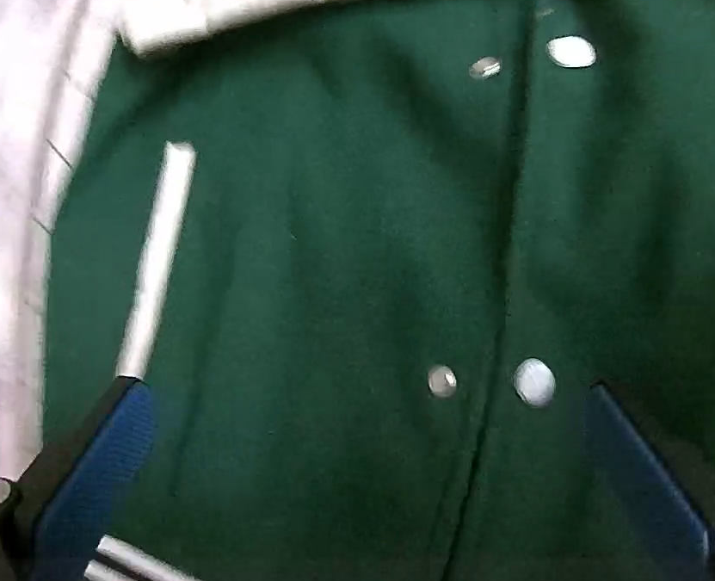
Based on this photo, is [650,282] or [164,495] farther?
[164,495]

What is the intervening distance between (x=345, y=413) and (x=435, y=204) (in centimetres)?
8.8

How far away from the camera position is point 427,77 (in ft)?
0.700

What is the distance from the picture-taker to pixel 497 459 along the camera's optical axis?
17.0 cm

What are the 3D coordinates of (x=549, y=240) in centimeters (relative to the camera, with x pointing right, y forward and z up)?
(6.3, 16.6, 1.5)

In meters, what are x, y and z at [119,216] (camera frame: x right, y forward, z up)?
(-0.138, 0.282, 0.040)

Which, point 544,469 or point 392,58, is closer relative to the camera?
point 544,469

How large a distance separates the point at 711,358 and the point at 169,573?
254mm

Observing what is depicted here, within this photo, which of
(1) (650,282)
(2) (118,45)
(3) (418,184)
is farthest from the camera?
(2) (118,45)

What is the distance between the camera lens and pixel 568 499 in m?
0.158

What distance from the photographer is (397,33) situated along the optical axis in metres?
0.223

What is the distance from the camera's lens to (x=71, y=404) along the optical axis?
0.268 meters

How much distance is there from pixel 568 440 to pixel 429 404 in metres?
0.050

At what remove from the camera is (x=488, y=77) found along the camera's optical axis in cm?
19.9

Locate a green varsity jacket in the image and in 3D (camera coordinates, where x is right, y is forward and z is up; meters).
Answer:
(532, 245), at (0.058, 0.168, 0.014)

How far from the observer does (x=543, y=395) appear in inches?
6.50

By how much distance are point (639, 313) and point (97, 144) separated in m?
0.309

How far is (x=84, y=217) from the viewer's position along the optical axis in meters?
0.293
